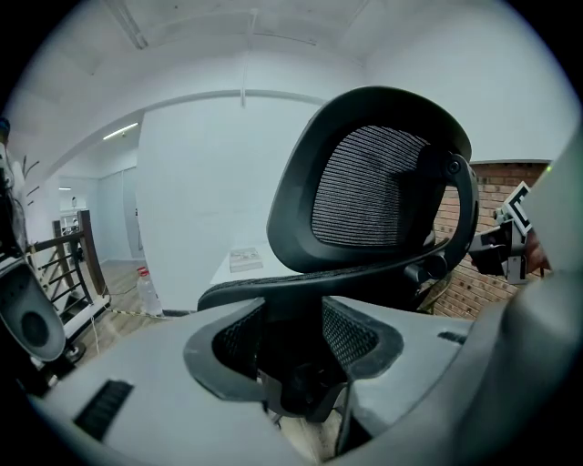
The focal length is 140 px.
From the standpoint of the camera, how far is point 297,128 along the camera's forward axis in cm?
106.3

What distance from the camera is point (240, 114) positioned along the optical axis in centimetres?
92.7

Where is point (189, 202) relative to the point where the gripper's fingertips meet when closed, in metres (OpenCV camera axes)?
(-0.865, -0.294, 0.862)

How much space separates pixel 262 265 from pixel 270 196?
0.625m

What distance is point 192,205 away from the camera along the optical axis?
3.232 feet

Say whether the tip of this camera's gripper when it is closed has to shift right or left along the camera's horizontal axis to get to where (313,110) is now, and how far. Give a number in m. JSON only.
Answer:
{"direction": "right", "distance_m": 0.196}

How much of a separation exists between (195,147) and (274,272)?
3.851 ft

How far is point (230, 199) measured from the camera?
105.5 centimetres

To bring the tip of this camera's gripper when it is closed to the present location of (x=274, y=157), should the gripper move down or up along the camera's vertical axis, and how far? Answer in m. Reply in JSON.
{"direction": "up", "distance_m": 0.683}

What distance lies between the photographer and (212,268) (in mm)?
1118

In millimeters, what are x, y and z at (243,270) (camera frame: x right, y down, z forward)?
(-253, 205, 676)

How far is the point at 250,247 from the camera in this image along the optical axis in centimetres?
101.2

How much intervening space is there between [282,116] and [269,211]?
87.8 cm

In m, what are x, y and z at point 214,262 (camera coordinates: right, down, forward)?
(-0.692, 0.278, 1.113)

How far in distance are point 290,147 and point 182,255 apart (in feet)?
4.410

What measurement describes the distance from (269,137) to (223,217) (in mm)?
773

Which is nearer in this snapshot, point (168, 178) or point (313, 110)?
point (168, 178)

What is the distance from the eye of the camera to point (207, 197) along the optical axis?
3.298 ft

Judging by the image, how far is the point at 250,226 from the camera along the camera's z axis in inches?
44.70

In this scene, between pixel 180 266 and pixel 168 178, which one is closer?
pixel 168 178

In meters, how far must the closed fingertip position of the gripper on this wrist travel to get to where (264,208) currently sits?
1.082

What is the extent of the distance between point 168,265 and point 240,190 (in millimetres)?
986

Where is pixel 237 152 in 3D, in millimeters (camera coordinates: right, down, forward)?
(-452, -650, 994)

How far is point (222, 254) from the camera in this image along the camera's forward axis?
1.120m
